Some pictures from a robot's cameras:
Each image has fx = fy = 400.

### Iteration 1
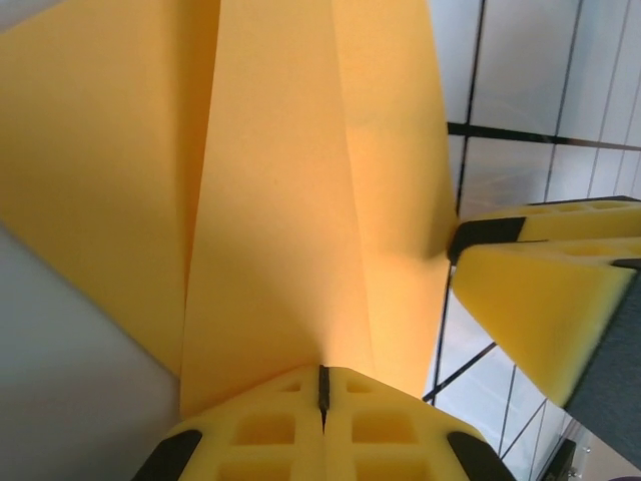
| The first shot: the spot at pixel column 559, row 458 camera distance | 41.9 centimetres |

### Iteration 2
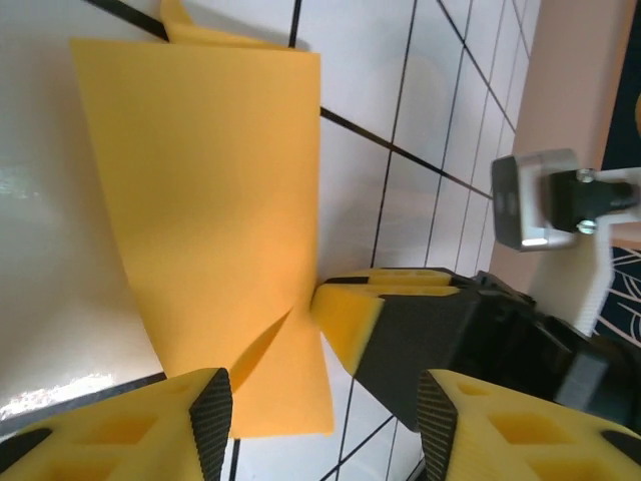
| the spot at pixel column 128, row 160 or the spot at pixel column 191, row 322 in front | the spot at pixel column 128, row 160 |
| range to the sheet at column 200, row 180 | 11.9 centimetres |
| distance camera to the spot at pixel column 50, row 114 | 8.6 centimetres |
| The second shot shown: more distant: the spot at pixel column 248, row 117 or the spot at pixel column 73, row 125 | the spot at pixel column 248, row 117 |

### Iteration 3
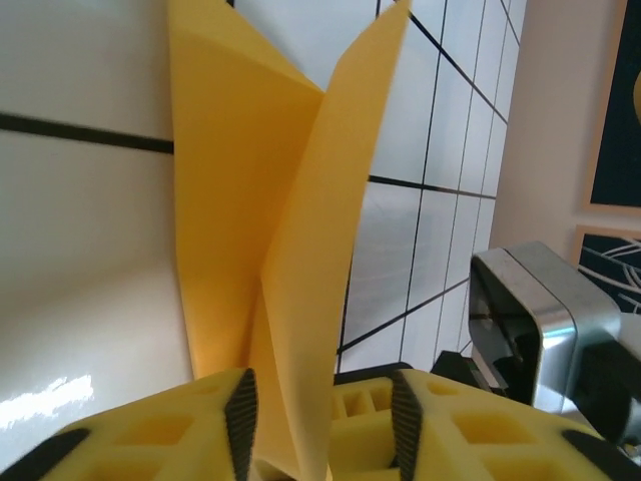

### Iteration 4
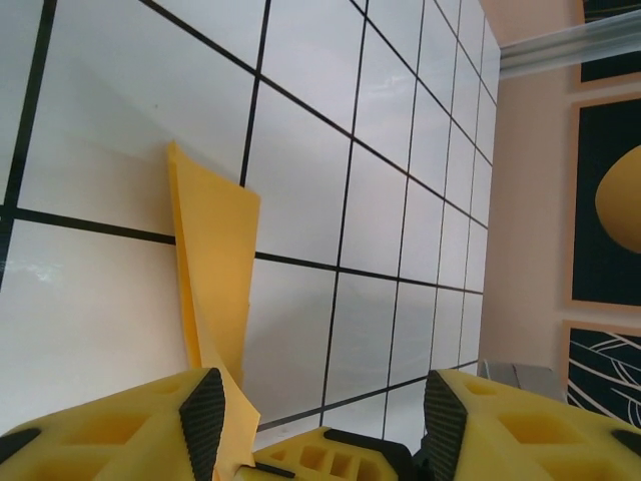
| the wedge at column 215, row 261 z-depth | 20.0 centimetres |
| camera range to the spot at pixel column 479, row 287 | 58.5 centimetres |

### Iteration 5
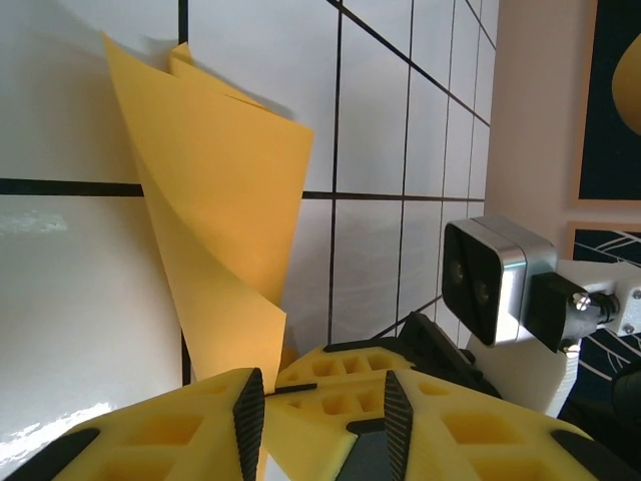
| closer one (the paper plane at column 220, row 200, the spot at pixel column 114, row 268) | the spot at pixel column 114, row 268 |
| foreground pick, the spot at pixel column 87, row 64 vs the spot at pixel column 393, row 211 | the spot at pixel column 87, row 64 |
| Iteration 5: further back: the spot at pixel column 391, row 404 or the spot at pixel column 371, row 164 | the spot at pixel column 371, row 164 |
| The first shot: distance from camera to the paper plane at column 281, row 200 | 7.7 centimetres |
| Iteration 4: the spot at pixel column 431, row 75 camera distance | 41.9 centimetres |
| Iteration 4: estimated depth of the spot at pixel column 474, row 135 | 54.4 centimetres |
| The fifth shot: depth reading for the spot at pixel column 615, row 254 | 52.1 centimetres |
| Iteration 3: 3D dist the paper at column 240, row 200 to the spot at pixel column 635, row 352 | 12.3 centimetres |
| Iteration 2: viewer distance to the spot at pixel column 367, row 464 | 29.4 centimetres |
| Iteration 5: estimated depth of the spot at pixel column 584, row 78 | 51.9 centimetres |
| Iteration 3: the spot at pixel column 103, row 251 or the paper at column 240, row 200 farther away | the paper at column 240, row 200 |
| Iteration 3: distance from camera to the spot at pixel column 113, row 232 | 10.9 centimetres |
